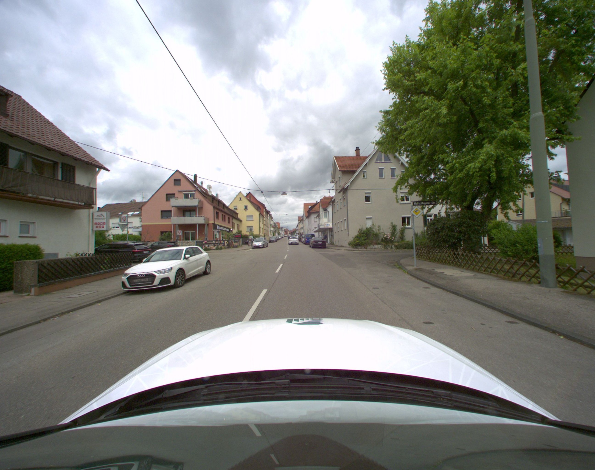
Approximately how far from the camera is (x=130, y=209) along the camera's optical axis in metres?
55.7

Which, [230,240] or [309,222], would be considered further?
[309,222]

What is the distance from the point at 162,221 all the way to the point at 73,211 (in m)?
26.3

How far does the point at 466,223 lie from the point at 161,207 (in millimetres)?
40424

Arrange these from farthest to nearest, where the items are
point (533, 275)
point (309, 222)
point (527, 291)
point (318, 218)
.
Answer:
point (309, 222), point (318, 218), point (533, 275), point (527, 291)

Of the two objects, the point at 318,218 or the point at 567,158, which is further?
the point at 318,218

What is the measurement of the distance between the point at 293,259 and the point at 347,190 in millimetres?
14967

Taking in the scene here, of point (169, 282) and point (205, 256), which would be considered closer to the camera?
point (169, 282)

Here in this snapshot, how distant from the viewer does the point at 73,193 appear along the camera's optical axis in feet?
37.0

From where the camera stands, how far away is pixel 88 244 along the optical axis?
42.4 ft

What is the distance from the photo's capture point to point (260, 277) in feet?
27.8

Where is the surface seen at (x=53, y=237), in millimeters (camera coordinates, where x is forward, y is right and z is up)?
(11141, -12433, -183)

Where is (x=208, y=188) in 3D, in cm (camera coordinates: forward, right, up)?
(4497, -1875, 890)

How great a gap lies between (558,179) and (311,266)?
37.2 feet

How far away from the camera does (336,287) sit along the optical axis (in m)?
6.54

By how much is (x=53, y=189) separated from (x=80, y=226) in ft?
9.07

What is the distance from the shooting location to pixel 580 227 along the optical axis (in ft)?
32.7

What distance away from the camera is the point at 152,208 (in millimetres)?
36420

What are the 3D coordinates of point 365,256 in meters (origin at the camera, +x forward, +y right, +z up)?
(16.46, 4.70, -1.67)

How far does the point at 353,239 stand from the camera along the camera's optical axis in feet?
85.8

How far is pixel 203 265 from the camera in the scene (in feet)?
32.4

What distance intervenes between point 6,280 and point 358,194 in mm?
26124

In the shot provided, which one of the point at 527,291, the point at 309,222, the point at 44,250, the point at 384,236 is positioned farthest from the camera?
the point at 309,222
